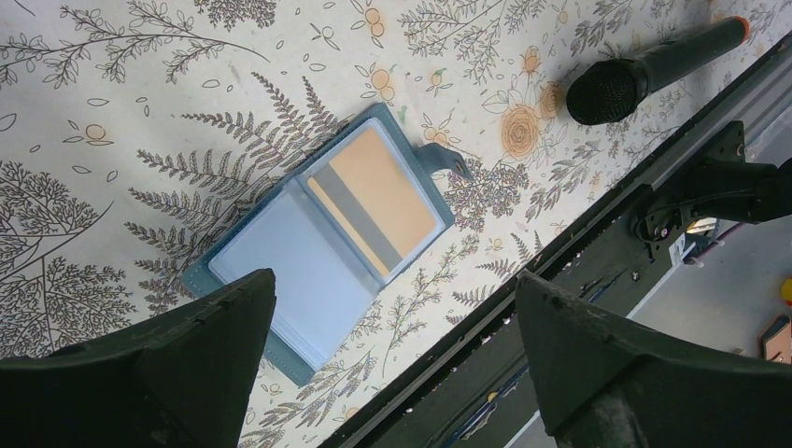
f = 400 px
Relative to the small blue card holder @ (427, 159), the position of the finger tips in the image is lower.
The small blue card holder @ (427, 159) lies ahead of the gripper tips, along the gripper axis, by 13.0 centimetres.
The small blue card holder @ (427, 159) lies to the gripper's right.
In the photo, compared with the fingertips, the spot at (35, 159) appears higher.
